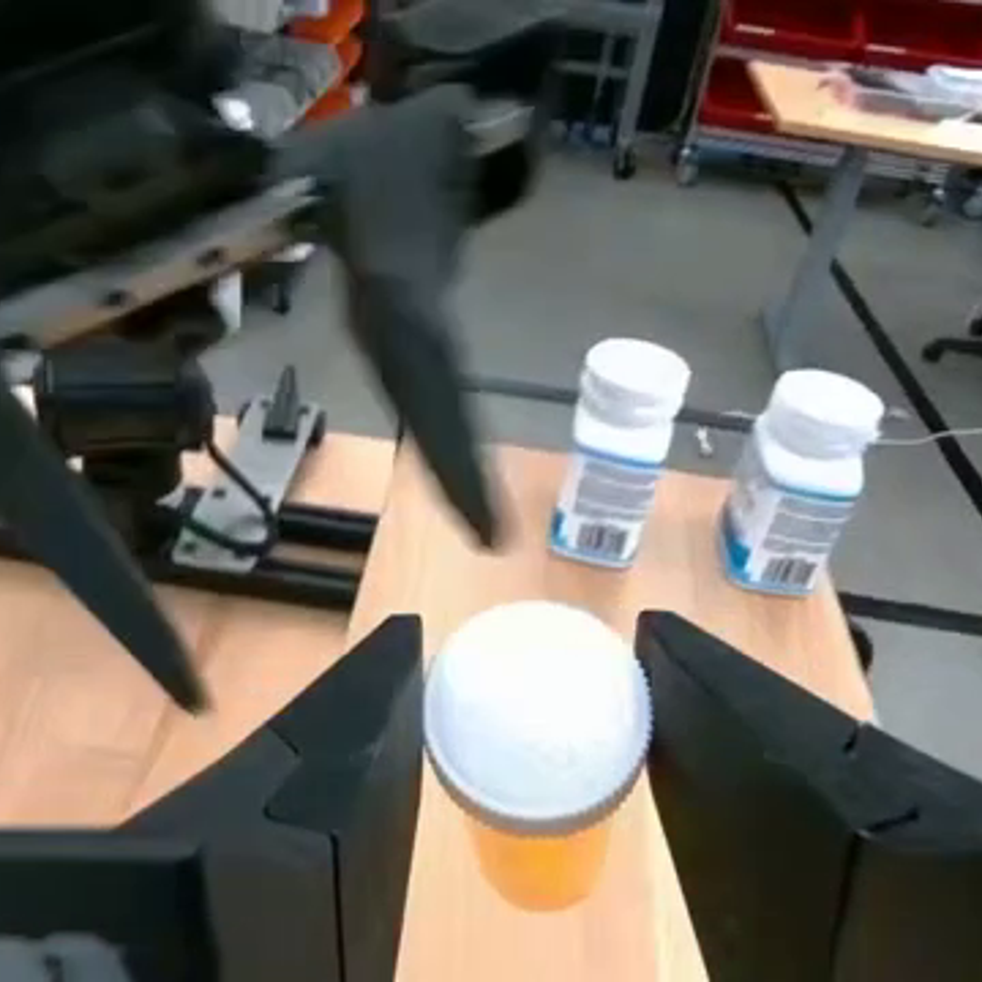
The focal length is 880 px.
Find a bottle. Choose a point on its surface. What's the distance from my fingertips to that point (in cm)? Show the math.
Where the fingertips would meet: pixel (525, 646), depth ≈ 10.9 cm
Bottle: pixel (797, 475), depth ≈ 33.0 cm
Ahead = object depth - fingertip depth = 33.0 - 10.9 = 22.1 cm
Right of the fingertips ≈ 12.4 cm
Down from the fingertips ≈ -2.6 cm
Total distance = √(ahead² + right² + down²) = √(22.1² + 12.4² + (-2.6)²) = 25.5 cm
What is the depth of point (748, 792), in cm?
7.3
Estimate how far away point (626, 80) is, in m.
3.989
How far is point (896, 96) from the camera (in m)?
2.184
